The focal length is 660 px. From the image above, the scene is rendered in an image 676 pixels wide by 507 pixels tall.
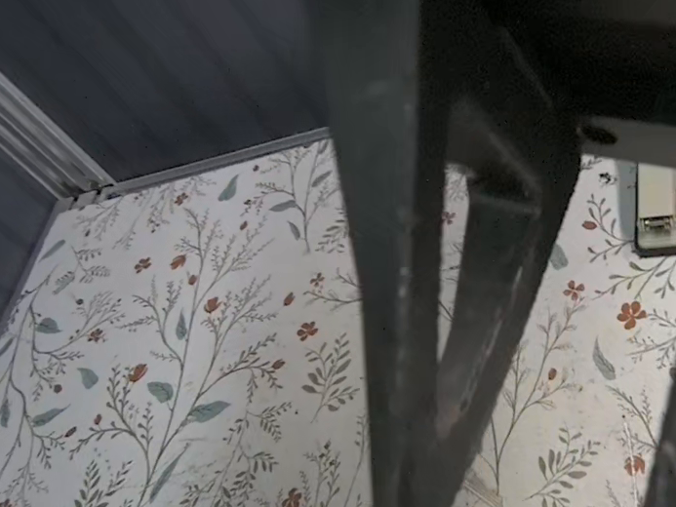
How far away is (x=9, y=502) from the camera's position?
1.895 feet

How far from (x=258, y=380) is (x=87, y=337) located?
196 millimetres

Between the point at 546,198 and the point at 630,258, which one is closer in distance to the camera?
the point at 546,198

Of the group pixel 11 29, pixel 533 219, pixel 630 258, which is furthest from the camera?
pixel 11 29

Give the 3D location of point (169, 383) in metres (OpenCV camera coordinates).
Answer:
(-0.121, 0.098, 0.571)

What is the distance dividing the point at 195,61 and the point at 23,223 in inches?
9.78

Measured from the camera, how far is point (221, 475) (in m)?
0.490

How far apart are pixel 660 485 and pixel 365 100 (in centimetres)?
6.1

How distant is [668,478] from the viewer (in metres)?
0.068

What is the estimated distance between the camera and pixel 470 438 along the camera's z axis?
0.115 metres

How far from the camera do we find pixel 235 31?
2.283ft

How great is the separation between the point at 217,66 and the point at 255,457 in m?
0.392

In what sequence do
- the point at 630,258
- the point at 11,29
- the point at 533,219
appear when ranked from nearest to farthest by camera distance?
the point at 533,219
the point at 630,258
the point at 11,29

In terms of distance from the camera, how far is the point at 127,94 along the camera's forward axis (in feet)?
2.561

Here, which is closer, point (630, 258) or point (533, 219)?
point (533, 219)

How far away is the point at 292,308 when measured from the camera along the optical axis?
55.5 centimetres

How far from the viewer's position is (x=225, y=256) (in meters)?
0.633

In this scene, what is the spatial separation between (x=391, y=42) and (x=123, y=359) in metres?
0.563

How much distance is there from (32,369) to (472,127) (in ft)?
2.071

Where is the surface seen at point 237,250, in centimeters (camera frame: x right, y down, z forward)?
(-7.7, 0.0, 63.0)

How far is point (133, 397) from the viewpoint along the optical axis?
0.581 metres

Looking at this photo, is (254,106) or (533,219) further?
(254,106)

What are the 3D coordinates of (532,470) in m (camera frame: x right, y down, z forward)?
(0.114, 0.122, 0.371)
